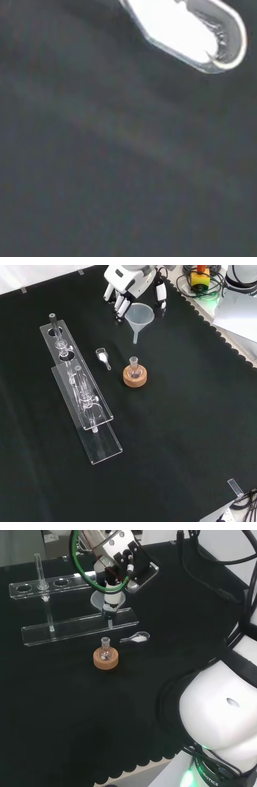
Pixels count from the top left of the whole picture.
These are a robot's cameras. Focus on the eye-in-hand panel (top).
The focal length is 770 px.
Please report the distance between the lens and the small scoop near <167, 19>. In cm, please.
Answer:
Approx. 39.6 centimeters.
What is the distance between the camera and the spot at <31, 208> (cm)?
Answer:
Approx. 35.8 centimeters.
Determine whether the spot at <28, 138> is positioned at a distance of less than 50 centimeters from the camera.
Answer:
Yes.
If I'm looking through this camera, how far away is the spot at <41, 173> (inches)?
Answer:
Approx. 14.3 inches.
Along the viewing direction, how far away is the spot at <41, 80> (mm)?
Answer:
Approx. 374 millimeters.
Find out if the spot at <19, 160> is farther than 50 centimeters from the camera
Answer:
No.
